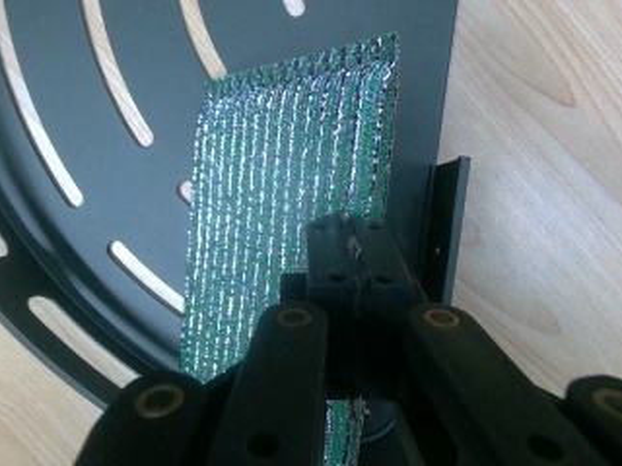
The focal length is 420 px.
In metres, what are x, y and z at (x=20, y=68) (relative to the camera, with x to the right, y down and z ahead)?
(-0.122, -0.069, 0.173)

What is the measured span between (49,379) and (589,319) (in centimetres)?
23.4

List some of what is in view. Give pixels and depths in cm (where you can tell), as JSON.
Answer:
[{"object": "green mesh sheet", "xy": [288, 195]}, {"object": "black slotted tray", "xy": [35, 125], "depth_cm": 17.4}]

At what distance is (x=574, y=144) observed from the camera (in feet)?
0.554

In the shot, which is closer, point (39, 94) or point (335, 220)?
point (335, 220)

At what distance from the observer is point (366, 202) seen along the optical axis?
0.396ft

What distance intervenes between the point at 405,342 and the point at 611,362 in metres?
0.152

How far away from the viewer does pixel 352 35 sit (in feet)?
0.548

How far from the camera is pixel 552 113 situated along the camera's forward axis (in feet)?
0.551

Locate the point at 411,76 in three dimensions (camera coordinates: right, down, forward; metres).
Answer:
(0.040, -0.062, 0.168)

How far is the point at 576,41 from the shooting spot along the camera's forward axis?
16.5 cm

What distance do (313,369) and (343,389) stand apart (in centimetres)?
2.5

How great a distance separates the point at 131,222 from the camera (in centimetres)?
17.7

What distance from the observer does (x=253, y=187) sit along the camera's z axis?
0.158 metres

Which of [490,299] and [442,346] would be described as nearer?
[442,346]

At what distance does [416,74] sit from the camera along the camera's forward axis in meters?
0.168

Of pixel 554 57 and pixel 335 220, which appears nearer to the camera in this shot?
pixel 335 220

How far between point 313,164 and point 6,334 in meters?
0.160
